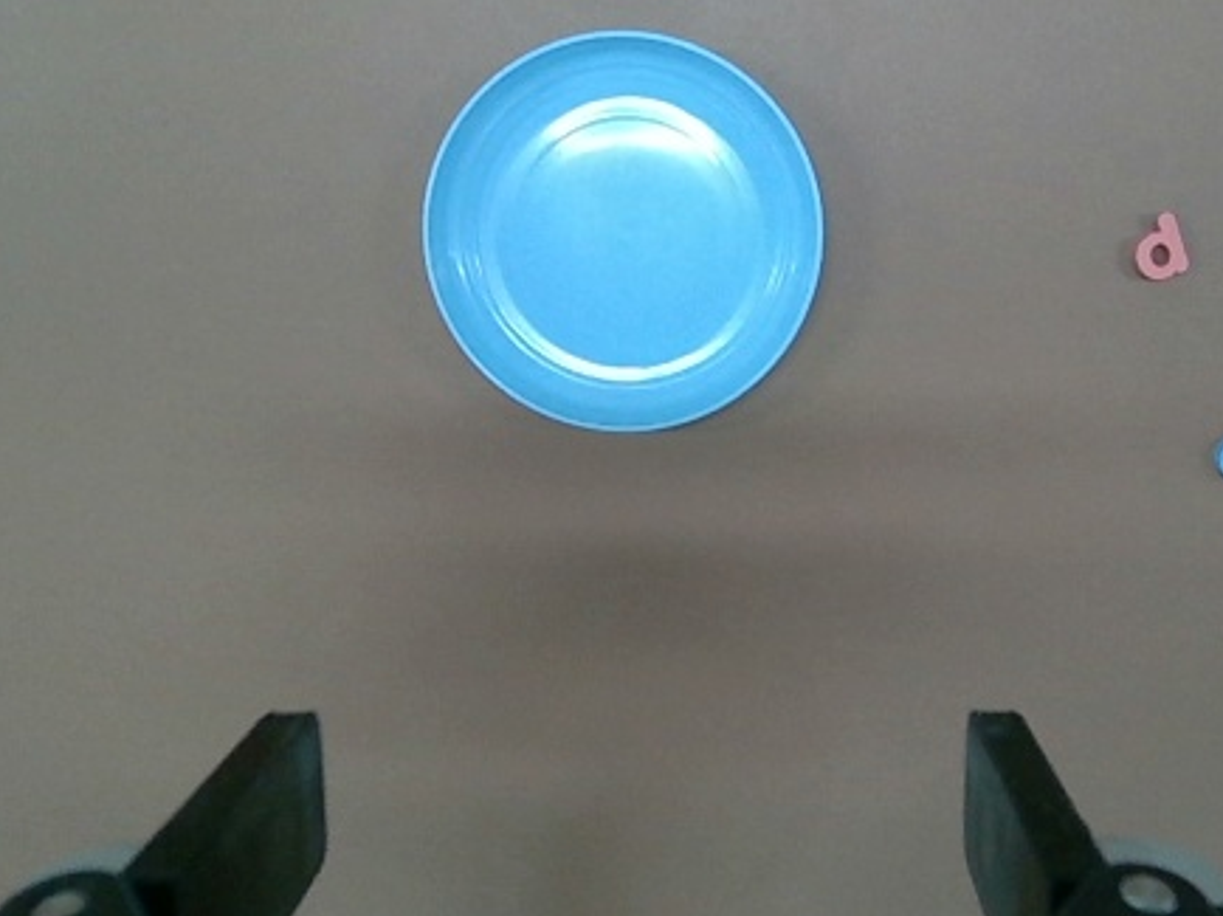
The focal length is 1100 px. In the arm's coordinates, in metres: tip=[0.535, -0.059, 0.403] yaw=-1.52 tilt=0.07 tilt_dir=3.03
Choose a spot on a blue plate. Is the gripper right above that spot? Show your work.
Blue plate: pixel (624, 229)
Spot straight below the gripper: (705, 318)
Error right in the image ≈ -0.040 m
Error up in the image ≈ 0.045 m
Image right, in the arm's axes = (cos(yaw), sin(yaw)) = (cos(-1.52), sin(-1.52)) = (0.051, -0.999)
Image up, in the arm's axes = (-sin(yaw), cos(yaw)) = (0.999, 0.051)
Move = error right × image right + error up × image up = -0.040 × (0.051, -0.999) + 0.045 × (0.999, 0.051) = (0.043, 0.042) m
Goal = tip + move = (0.535, -0.059) + (0.043, 0.042) = (0.578, -0.017) m
Distance to move = √(0.043² + 0.042²) = 0.060 m
Lined up (within 0.02 m)? 0.060 ≥ 0.02, so no
